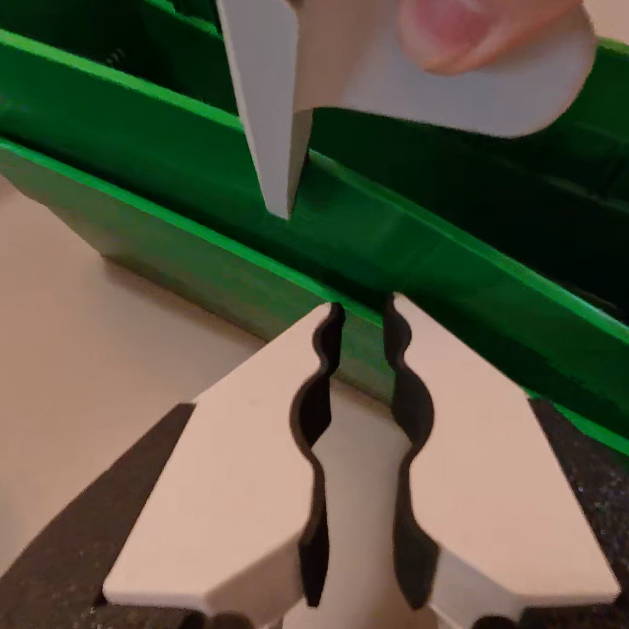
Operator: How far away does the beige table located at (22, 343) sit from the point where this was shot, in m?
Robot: ~0.277 m.
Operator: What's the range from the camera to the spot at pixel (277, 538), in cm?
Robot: ~6.9 cm.
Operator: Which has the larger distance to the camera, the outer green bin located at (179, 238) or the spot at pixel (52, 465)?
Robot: The spot at pixel (52, 465).
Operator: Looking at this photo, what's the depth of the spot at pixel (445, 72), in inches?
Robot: ~3.4 in.
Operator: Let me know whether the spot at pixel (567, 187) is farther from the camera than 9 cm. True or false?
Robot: True.
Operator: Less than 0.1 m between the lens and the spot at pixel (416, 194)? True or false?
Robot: False.
